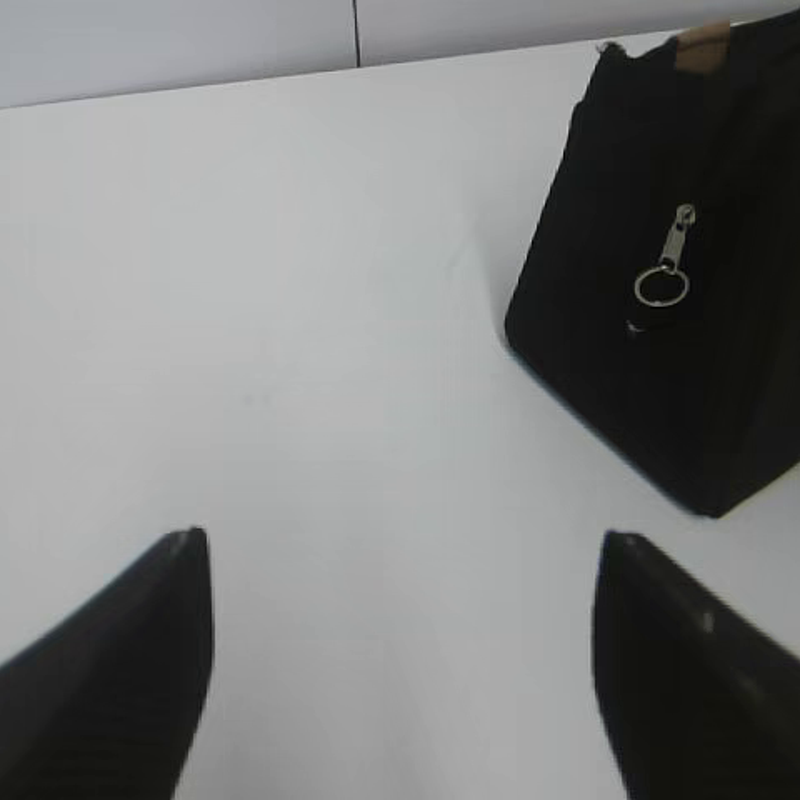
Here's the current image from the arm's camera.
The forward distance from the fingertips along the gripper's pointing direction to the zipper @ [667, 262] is 27cm.
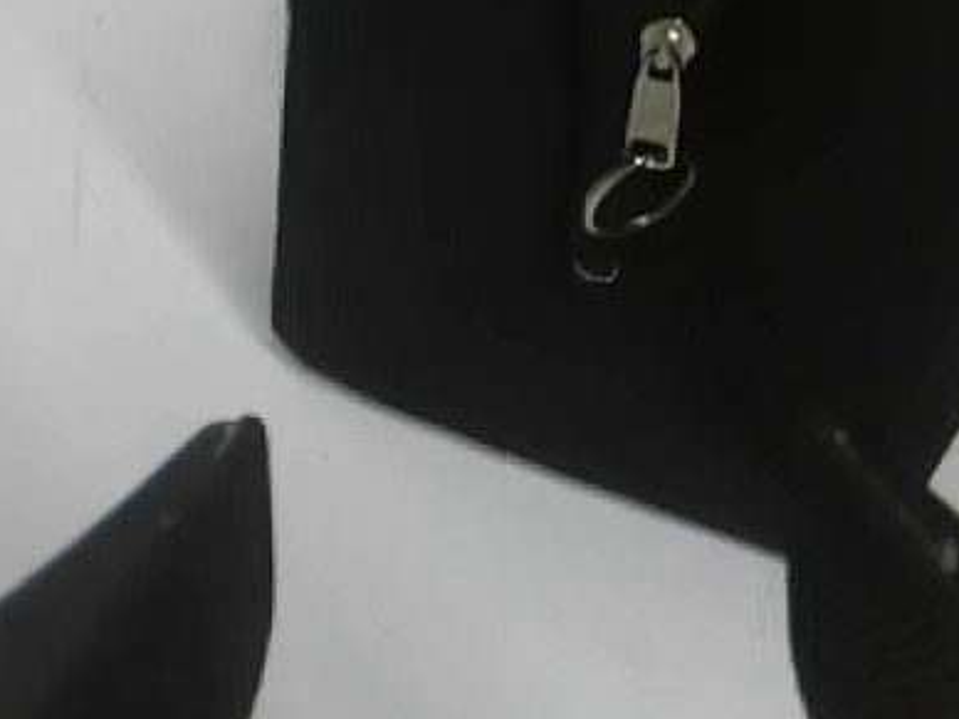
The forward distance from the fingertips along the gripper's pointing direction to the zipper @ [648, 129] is 10cm.
